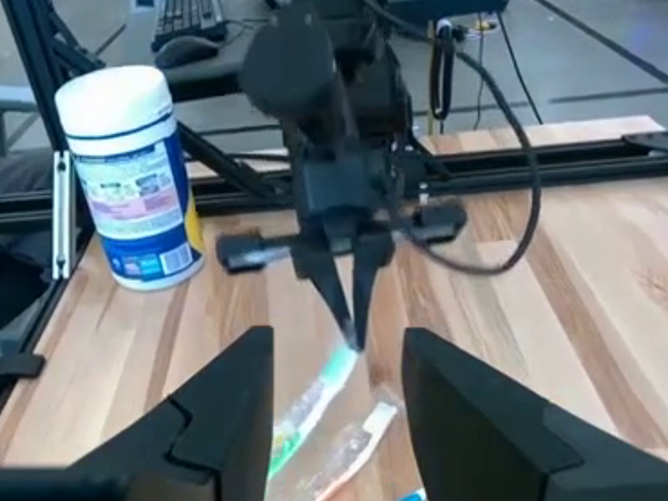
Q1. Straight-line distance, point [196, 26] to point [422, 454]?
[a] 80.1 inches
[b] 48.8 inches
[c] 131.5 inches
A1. [b] 48.8 inches

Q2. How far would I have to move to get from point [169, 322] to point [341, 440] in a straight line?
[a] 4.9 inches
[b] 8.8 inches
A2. [b] 8.8 inches

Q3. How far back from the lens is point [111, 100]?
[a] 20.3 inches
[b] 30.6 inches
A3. [a] 20.3 inches

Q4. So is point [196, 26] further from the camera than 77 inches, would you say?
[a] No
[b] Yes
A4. [a] No

